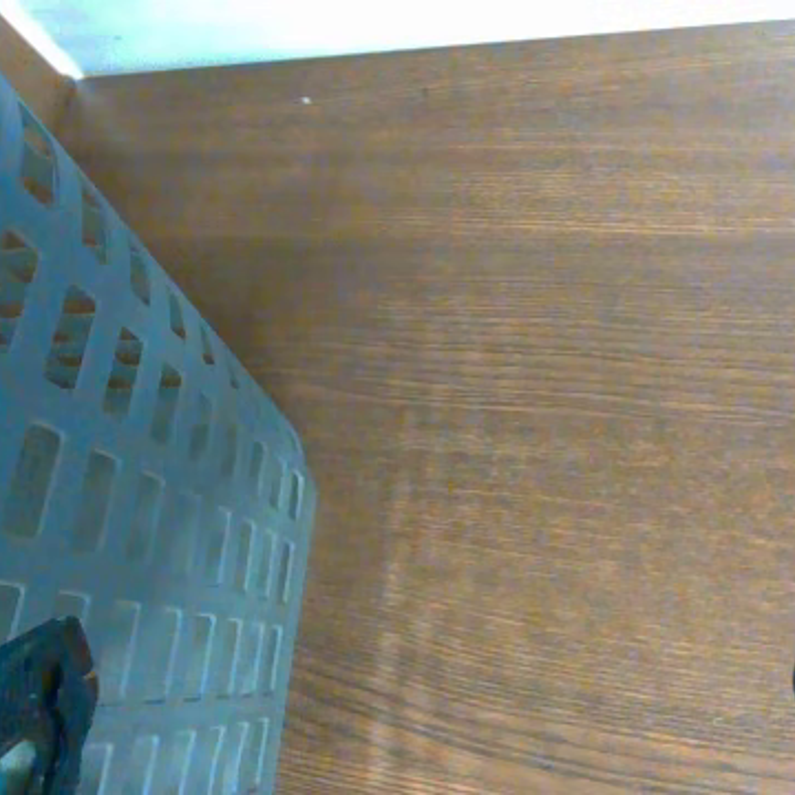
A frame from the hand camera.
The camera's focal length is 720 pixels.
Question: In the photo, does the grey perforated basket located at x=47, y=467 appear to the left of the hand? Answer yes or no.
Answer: yes

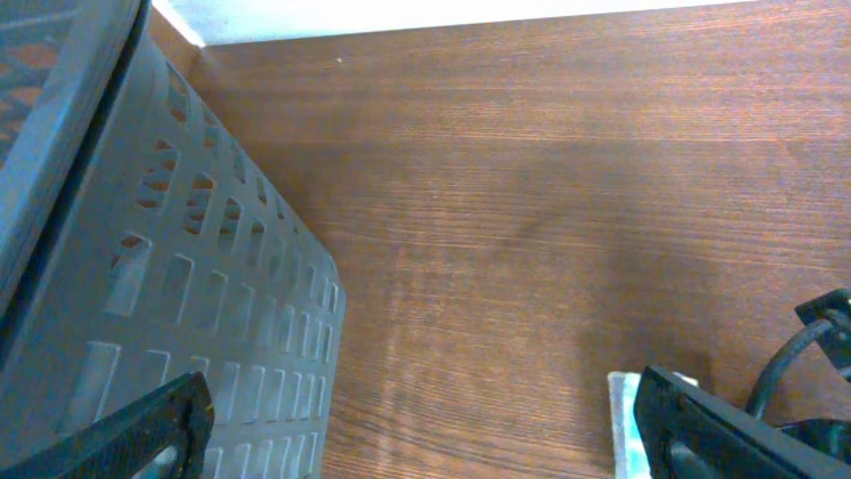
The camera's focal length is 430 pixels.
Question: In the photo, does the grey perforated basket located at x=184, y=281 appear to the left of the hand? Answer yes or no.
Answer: yes

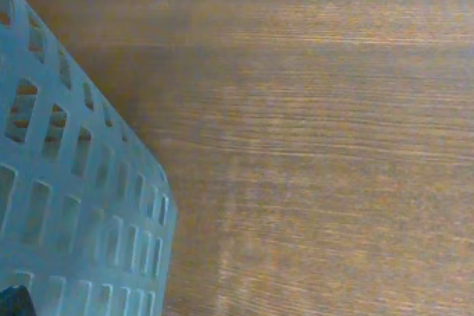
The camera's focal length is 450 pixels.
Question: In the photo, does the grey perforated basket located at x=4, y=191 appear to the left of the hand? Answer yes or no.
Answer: yes

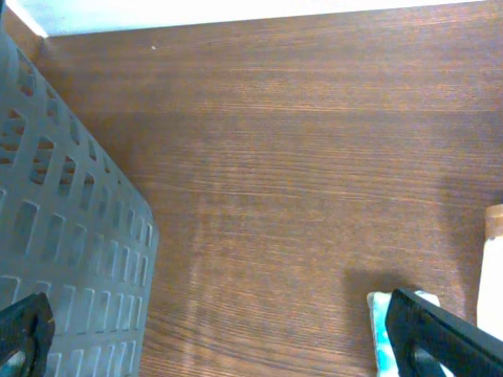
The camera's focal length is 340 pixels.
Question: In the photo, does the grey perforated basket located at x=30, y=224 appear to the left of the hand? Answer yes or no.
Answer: yes

